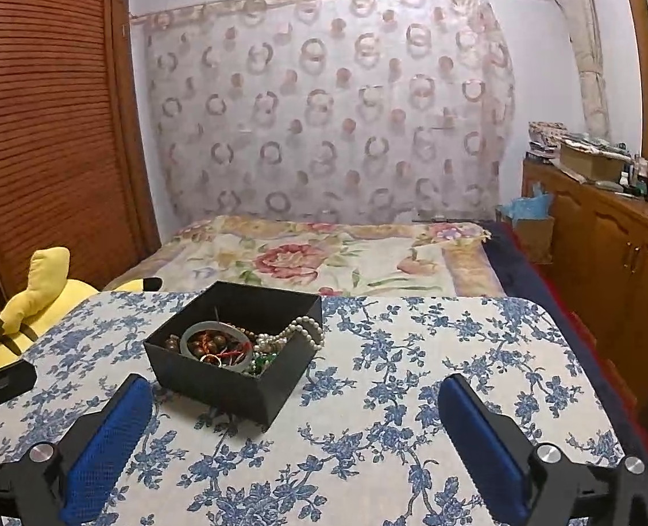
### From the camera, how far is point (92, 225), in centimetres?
107cm from the camera.

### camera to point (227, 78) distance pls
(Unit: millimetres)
Close to 1948mm.

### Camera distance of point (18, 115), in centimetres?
That's 67cm.

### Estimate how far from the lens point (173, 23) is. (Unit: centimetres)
Estimated at 179cm.

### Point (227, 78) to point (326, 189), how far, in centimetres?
It's about 96cm.

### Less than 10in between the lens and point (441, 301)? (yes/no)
no

